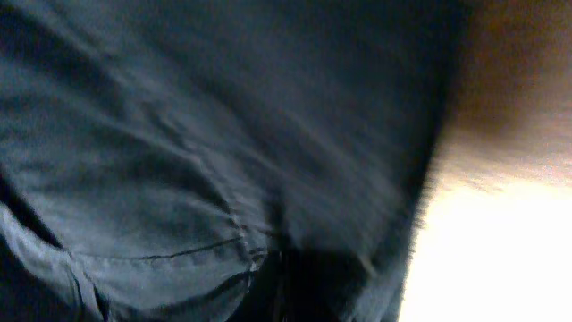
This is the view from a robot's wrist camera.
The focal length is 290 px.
The spot at x=34, y=111 and the cloth at x=161, y=161 sit about 6.7 centimeters from each other.
In this photo, of the cloth at x=161, y=161 and the spot at x=331, y=100, the more distant one is the cloth at x=161, y=161.
From where the picture was taken, the spot at x=28, y=161 is about 13.9 centimeters away.
In camera coordinates, the spot at x=107, y=172 has a depth of 12.2 centimeters.
